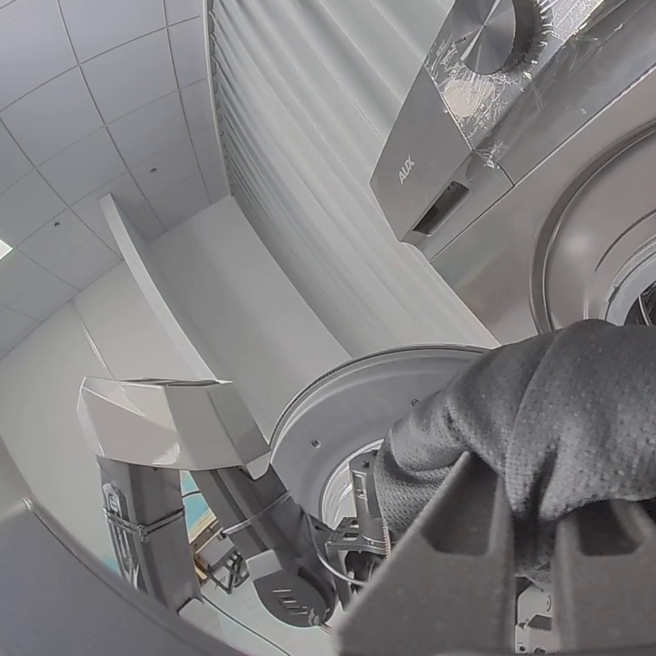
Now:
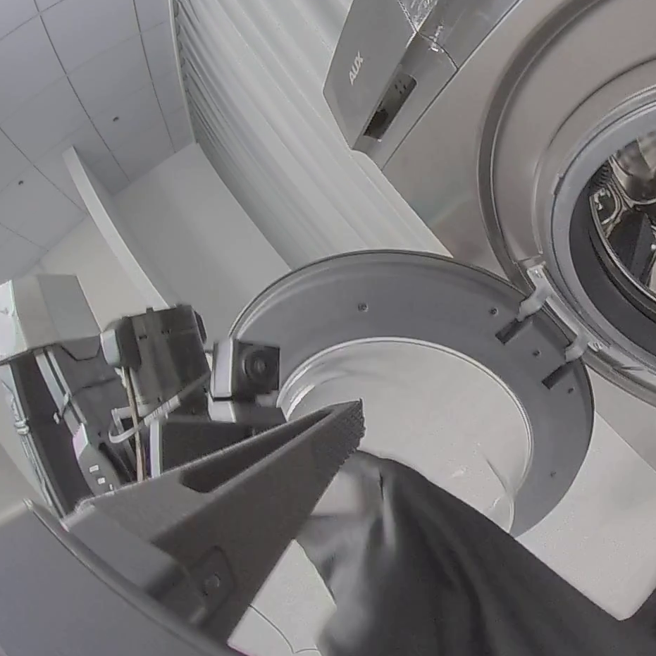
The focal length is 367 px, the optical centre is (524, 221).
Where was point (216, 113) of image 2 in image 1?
[254, 172]
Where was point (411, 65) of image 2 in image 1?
[465, 176]
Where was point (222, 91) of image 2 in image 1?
[260, 152]
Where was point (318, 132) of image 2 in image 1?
[356, 197]
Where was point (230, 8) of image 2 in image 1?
[269, 75]
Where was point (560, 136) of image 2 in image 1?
[615, 249]
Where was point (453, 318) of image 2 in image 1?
hidden
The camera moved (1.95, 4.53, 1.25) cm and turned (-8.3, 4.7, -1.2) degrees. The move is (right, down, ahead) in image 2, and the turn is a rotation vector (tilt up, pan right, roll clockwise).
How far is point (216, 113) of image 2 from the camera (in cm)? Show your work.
Match in image 1: (254, 172)
Lens distortion: too large to triangulate
Depth by eye ≈ 230.5 cm
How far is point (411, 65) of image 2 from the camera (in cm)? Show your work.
Match in image 1: (465, 176)
Lens distortion: too large to triangulate
Depth by eye ≈ 27.4 cm
